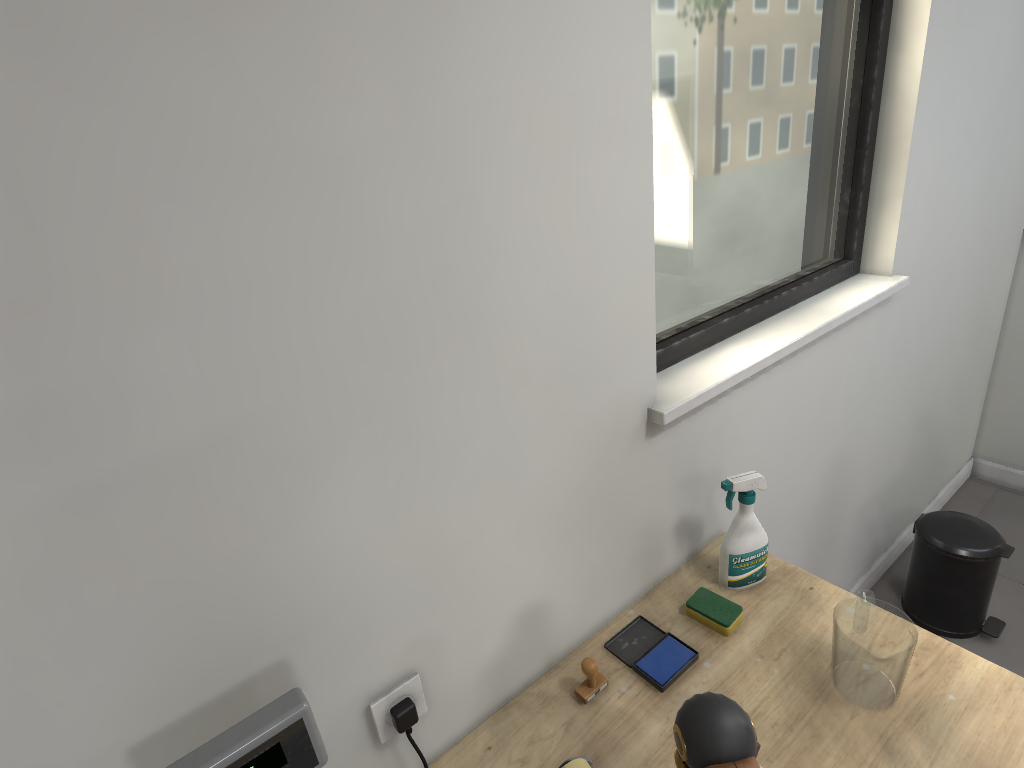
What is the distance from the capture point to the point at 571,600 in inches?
44.65

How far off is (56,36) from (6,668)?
0.586 m

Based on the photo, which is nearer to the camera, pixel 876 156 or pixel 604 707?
pixel 604 707

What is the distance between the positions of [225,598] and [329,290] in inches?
15.15

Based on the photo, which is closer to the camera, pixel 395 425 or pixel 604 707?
pixel 395 425

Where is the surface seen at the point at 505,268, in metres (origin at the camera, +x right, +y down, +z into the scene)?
(-0.009, -0.163, 0.838)

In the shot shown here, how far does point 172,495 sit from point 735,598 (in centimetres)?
108.4

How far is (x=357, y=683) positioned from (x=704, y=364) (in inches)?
35.55

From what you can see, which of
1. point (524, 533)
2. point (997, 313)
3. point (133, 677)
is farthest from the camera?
point (997, 313)

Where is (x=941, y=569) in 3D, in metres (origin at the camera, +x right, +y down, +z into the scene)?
(1.445, 0.624, 1.997)

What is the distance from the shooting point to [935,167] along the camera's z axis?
67.07 inches

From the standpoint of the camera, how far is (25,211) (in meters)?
0.506

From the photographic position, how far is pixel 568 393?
98.4 cm

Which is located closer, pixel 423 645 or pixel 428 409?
pixel 428 409

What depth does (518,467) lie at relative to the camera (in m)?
0.954

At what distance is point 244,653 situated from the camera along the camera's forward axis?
2.417 feet

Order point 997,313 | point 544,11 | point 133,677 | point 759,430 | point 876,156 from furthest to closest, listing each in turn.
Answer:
point 997,313
point 876,156
point 759,430
point 544,11
point 133,677

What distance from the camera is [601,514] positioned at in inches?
44.28

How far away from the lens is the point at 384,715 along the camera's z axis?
0.892 m

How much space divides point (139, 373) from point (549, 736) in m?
0.862

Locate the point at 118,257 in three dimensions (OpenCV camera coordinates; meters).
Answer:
(-0.368, -0.118, 0.555)

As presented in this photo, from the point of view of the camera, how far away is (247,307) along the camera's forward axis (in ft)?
2.090

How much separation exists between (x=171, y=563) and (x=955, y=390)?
2.794 m
